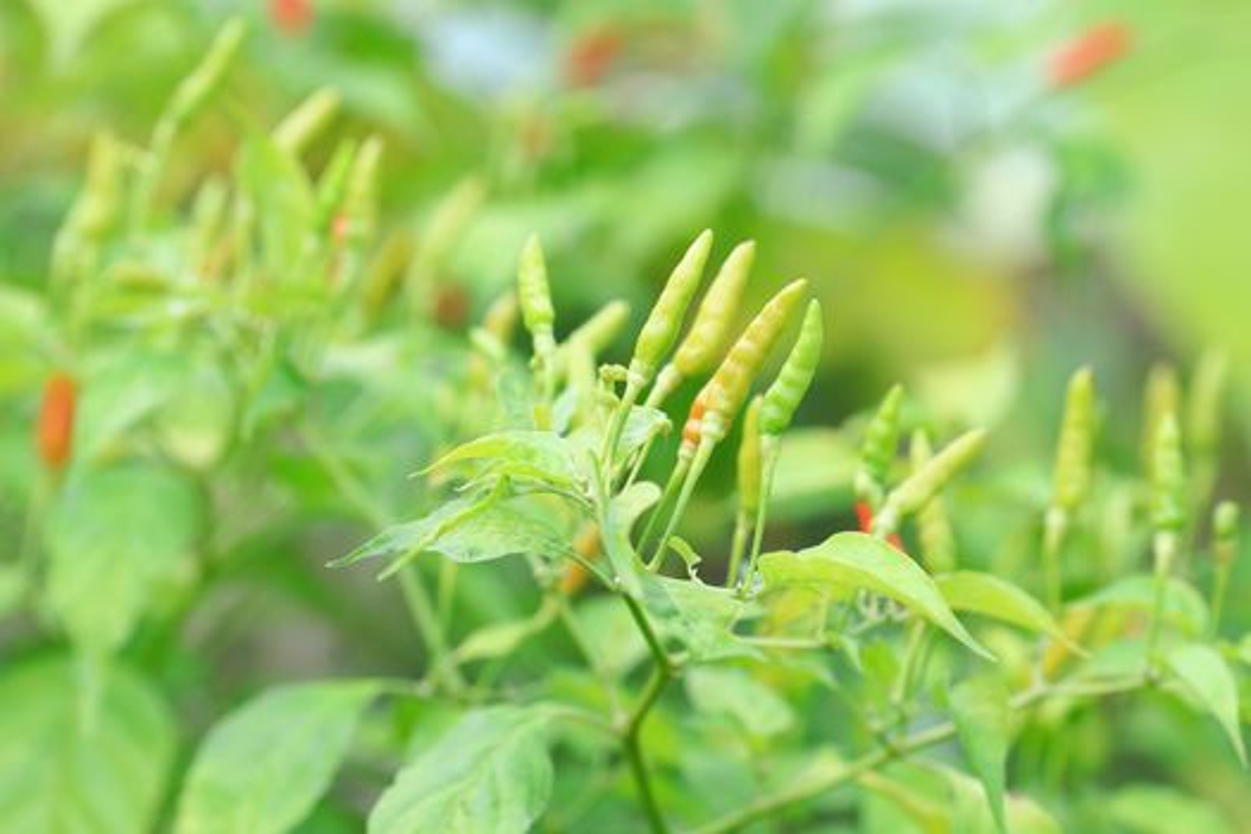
Would you mind estimating how wide the red chilli pepper at (55, 420) is in metres?
0.008 m
Please work out how wide the plant stem at (406, 575) is. Report lengths in metres.
0.003 m
How wide does the curved chilli pod at (708, 325) measure in metres?
0.006 m
Can u tell how long the green chilli pepper at (747, 361) is
A. 0.021 m
B. 0.032 m
B
